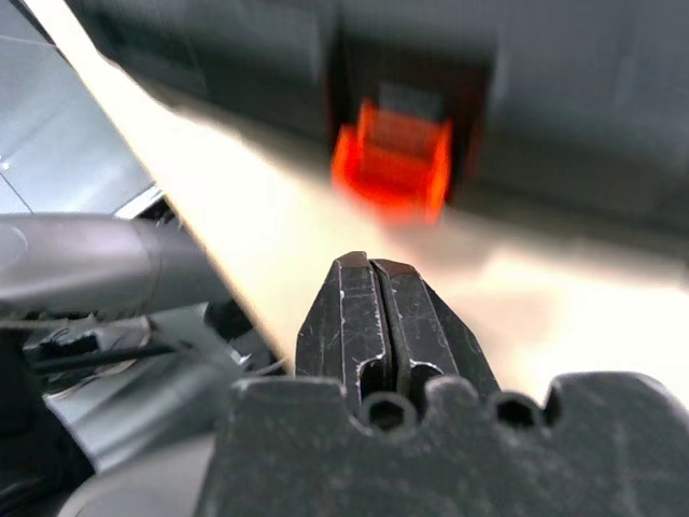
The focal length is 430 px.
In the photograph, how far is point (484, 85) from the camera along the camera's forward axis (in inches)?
3.69

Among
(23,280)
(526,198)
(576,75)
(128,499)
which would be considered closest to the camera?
(576,75)

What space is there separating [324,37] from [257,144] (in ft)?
0.198

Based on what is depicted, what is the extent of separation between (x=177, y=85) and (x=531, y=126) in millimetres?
105

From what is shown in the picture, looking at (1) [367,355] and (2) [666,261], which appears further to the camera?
(2) [666,261]

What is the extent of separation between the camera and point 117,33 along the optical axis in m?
0.124

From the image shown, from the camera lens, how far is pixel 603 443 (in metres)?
0.045

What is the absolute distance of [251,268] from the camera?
14.9 cm

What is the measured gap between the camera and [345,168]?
4.37 inches

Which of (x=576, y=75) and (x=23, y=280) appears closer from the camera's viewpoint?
(x=576, y=75)

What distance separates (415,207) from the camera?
109mm

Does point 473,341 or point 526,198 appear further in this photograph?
point 526,198

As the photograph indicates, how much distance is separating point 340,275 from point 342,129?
54 millimetres

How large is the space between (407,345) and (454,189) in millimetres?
64

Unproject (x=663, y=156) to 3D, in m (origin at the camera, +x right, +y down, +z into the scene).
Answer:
(0.067, -0.020, 0.087)

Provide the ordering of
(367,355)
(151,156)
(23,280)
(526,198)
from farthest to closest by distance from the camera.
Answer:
(23,280) → (151,156) → (526,198) → (367,355)

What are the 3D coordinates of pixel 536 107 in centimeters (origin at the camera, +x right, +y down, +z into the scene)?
(4.2, -3.1, 9.0)

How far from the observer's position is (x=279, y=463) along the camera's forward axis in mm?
43

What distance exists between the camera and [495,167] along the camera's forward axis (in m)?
0.104

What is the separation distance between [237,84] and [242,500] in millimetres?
106

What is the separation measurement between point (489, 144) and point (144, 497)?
26.6 centimetres

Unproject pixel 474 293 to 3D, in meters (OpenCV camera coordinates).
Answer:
(0.038, 0.011, 0.119)

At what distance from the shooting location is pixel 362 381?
62mm
